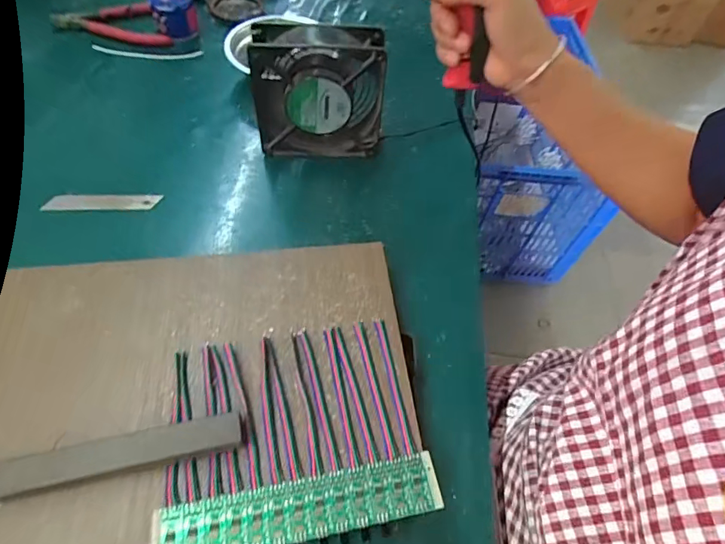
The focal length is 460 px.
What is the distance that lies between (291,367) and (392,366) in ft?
0.23

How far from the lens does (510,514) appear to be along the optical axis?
0.34 meters

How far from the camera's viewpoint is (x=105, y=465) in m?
0.27

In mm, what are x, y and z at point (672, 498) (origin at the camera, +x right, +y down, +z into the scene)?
(135, 99, 202)

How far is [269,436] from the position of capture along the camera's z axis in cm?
29.6

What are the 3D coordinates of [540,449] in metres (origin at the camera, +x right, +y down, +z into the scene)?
(0.133, 0.133, 0.348)

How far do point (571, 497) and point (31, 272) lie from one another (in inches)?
15.94

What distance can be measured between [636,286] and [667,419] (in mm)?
1388

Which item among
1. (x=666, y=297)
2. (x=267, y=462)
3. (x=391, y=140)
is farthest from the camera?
(x=391, y=140)

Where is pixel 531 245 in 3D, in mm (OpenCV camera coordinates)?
(421, -65, 1154)

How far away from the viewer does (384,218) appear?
447 mm

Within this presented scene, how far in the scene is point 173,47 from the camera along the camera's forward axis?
57.1 centimetres

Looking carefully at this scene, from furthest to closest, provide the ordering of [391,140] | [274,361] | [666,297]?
[391,140] > [274,361] > [666,297]

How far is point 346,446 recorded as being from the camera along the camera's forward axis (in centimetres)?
29.3

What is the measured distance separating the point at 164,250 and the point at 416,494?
0.29m

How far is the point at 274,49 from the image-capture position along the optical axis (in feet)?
1.28

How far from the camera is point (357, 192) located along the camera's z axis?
46.8cm

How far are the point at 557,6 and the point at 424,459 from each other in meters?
1.49

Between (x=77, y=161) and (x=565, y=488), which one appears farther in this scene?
(x=77, y=161)

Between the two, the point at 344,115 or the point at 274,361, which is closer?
the point at 274,361

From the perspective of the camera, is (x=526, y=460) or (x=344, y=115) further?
(x=344, y=115)

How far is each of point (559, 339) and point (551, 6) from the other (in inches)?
37.54

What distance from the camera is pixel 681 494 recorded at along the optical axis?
0.20m
